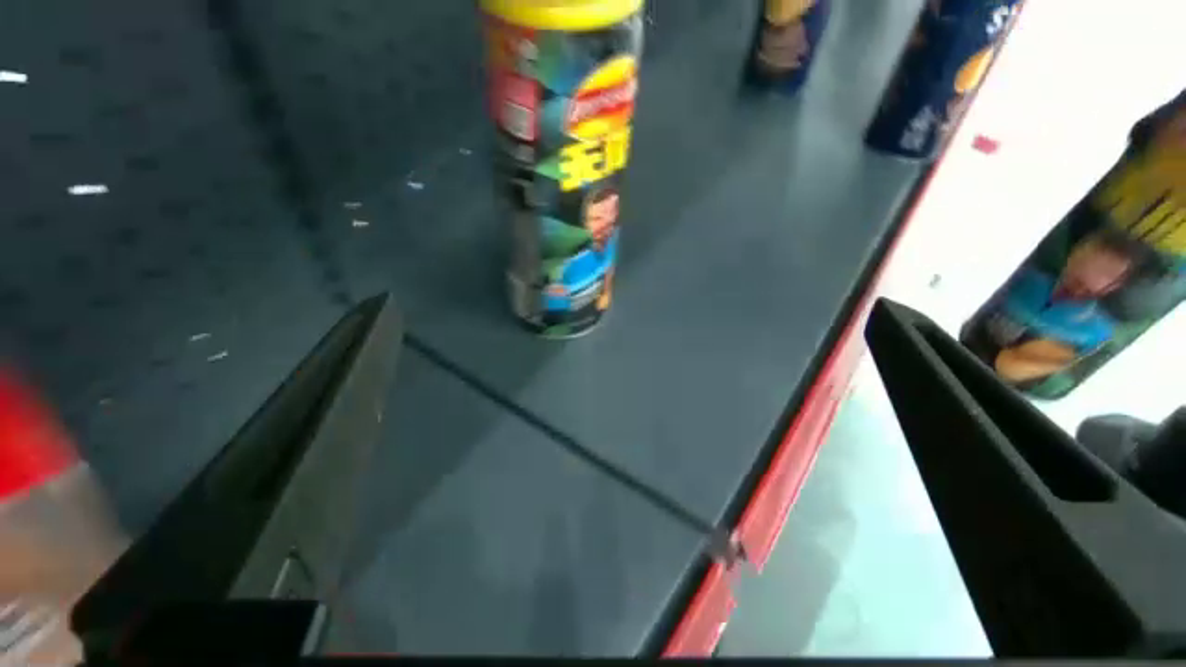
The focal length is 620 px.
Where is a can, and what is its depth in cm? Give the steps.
Position in the image: (949, 54)
Endpoints: (902, 52), (975, 88)
Span in the image = √((975 − 902)² + (88 − 52)²) = 81 px
Actual span ≈ 6.5 cm
Distance from the camera = focal length × actual span / span in the image = 620 × 6.5 / 81 = 49.8 cm
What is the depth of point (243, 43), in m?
0.300
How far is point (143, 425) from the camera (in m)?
0.344
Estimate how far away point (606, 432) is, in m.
0.359
